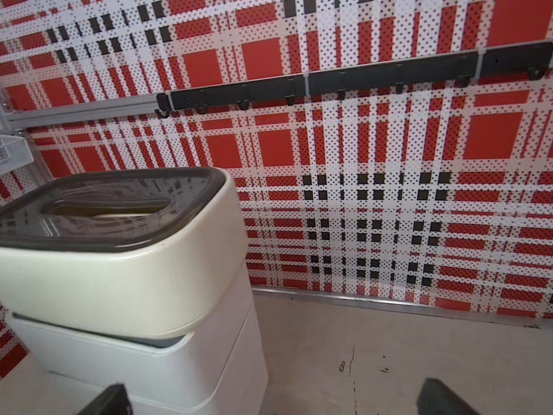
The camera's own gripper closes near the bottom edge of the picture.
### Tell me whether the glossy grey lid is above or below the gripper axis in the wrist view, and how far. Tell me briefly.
That's 0.7 cm up, gripper frame.

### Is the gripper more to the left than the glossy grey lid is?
nope

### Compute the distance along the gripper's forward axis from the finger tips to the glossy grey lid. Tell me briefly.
About 13.2 cm.

